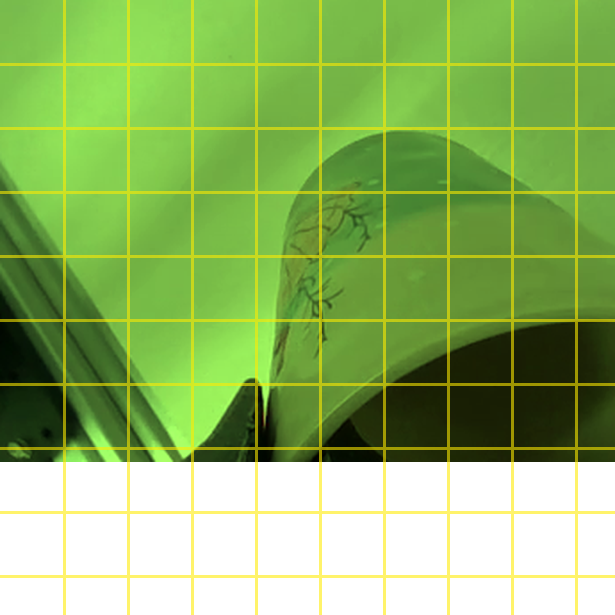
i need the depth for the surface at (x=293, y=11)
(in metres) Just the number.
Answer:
0.348
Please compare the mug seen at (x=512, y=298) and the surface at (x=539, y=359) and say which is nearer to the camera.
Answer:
mug seen at (x=512, y=298)
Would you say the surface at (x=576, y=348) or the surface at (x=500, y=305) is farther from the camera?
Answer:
surface at (x=576, y=348)
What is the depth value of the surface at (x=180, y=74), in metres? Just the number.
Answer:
0.372
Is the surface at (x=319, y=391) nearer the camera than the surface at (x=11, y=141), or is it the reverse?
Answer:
surface at (x=319, y=391)
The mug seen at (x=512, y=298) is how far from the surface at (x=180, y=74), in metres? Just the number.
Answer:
0.307
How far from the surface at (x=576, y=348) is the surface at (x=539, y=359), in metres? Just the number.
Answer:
0.010
